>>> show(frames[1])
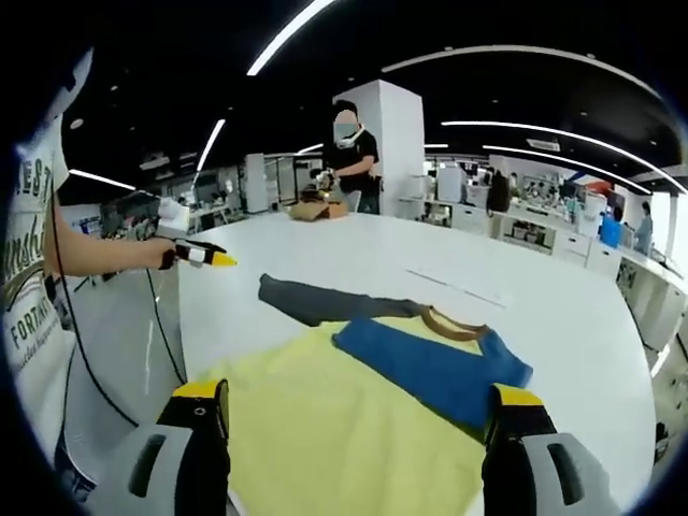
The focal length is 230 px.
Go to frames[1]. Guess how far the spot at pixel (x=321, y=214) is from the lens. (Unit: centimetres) 135.9 cm
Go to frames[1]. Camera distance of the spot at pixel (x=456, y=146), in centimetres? 472.0 cm
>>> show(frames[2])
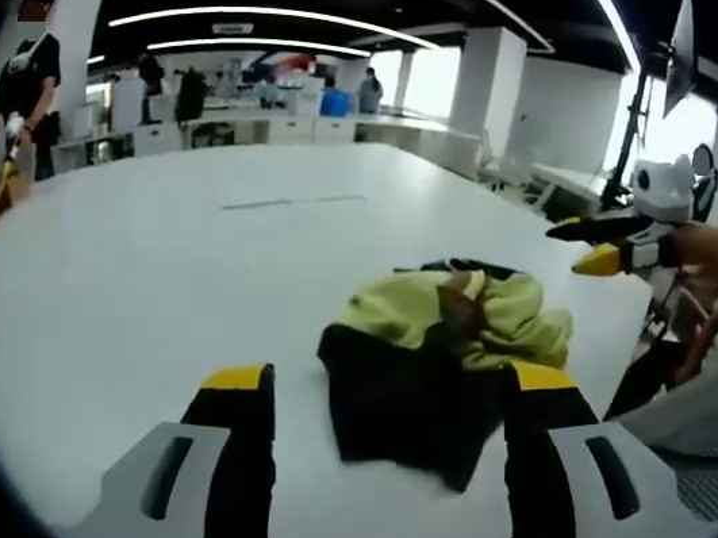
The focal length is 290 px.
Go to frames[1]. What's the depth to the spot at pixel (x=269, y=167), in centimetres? 509.1 cm
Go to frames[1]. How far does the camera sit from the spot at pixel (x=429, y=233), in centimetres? 96.2 cm
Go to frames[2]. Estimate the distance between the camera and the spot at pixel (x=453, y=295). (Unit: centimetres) 21.8 cm
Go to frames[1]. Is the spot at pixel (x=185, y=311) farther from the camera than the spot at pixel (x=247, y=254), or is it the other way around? the spot at pixel (x=247, y=254)
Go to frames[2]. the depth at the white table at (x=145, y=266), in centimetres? 29.6 cm
